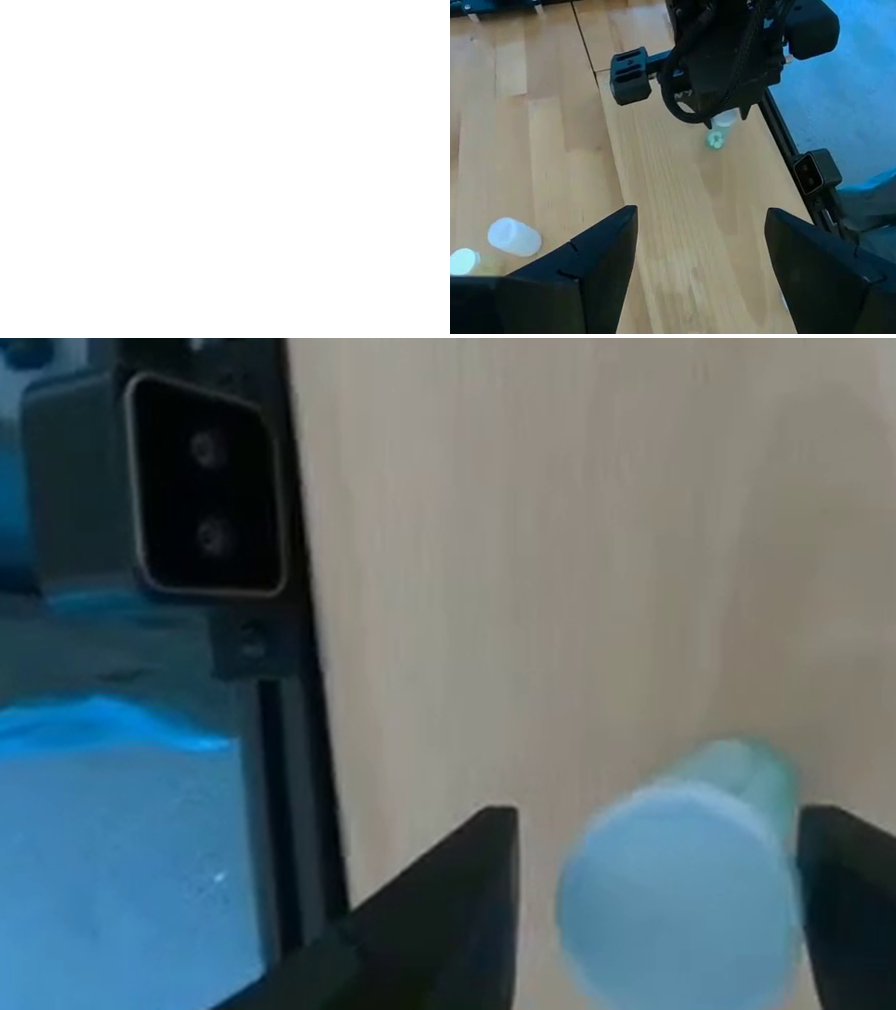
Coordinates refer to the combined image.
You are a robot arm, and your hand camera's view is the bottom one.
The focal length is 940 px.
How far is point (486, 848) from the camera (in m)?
0.088
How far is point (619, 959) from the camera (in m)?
0.088
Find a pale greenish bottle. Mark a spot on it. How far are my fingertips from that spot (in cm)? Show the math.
Where the fingertips would meet: pixel (672, 837), depth: about 10.9 cm
Pale greenish bottle: pixel (674, 912), depth: about 8.7 cm
Forward = object depth - fingertip depth = 8.7 - 10.9 = -2.2 cm
Right of the fingertips: about -0.2 cm
Down from the fingertips: about 0.3 cm
Total distance = sqrt(forward^2 + right^2 + down^2) = sqrt((-2.2)^2 + (-0.2)^2 + 0.3^2) = 2.2 cm
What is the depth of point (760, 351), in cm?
15.0
